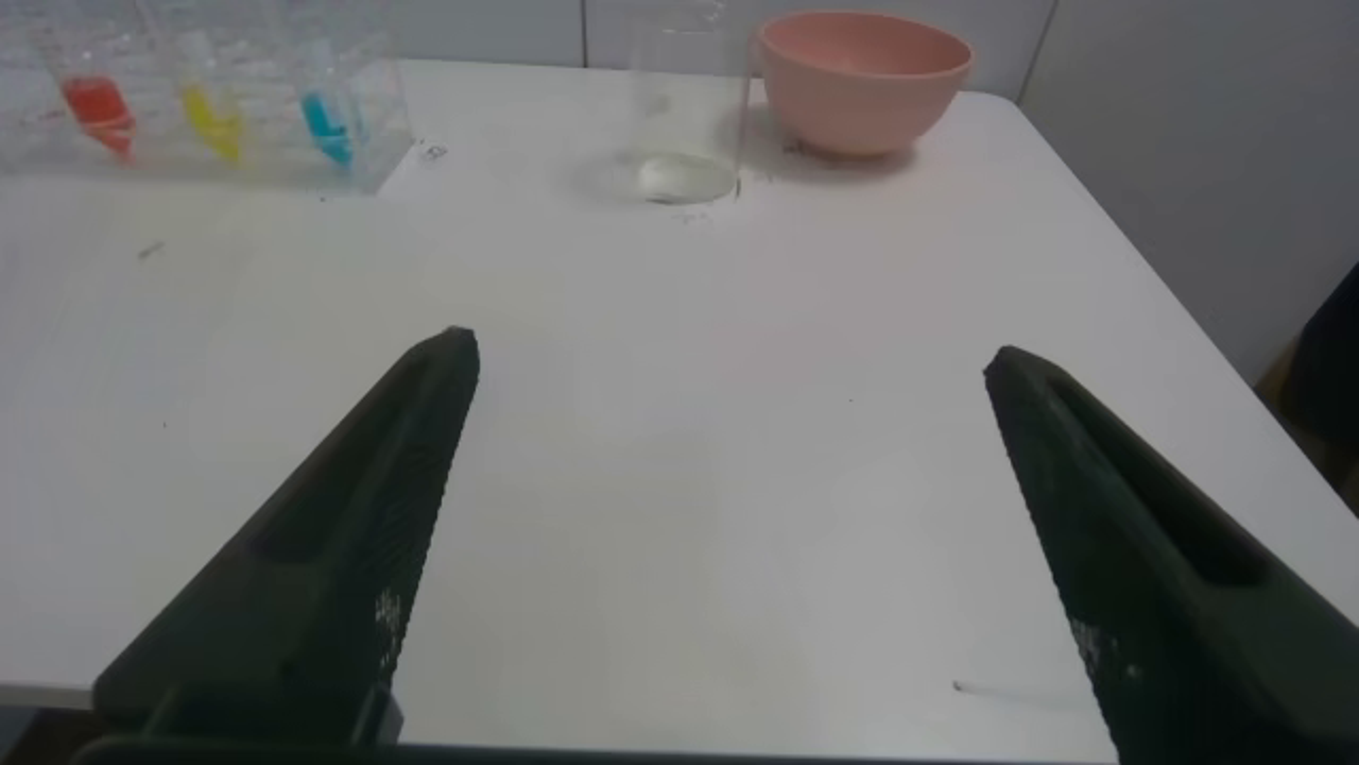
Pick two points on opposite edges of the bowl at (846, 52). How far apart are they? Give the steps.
True span ≈ 12.8 cm
Edge pixels: (765, 83), (960, 83)
Span in pixels = 960 - 765 = 195 px
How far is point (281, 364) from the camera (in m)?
0.32
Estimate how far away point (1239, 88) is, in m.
0.61
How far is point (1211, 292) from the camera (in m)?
0.75
